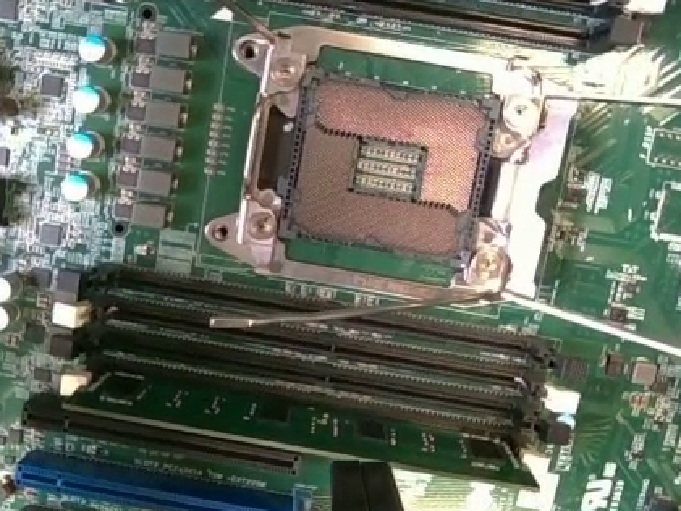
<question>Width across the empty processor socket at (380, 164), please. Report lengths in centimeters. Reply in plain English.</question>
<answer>I'd put it at 5.9 centimeters.</answer>
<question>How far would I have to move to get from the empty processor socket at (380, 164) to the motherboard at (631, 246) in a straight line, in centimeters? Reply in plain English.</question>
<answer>Estimated: 8.2 centimeters.</answer>
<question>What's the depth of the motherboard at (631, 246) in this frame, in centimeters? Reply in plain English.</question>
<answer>It's about 19.7 centimeters away.</answer>
